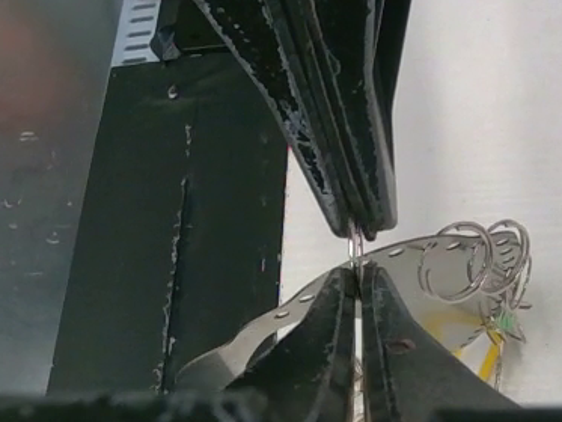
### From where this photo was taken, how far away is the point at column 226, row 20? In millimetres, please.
About 120 millimetres.

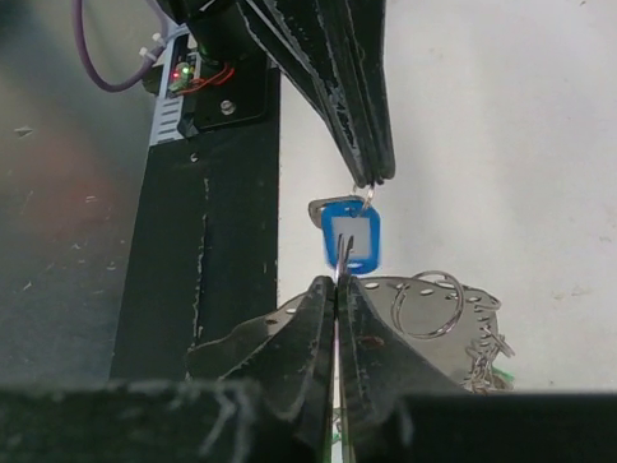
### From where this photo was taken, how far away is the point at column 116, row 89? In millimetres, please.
About 560 millimetres.

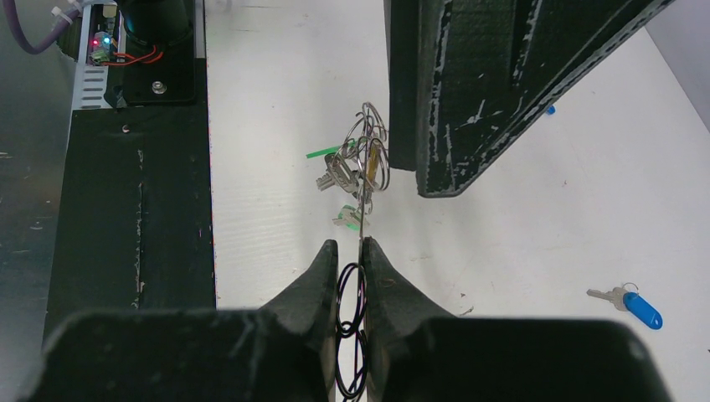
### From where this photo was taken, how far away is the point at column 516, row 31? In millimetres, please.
About 89 millimetres.

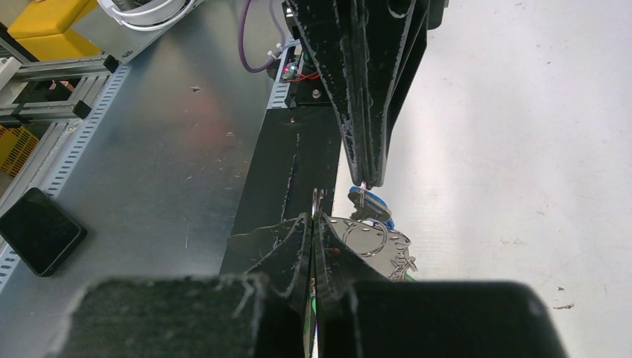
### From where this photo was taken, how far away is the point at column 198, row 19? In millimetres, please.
About 682 millimetres.

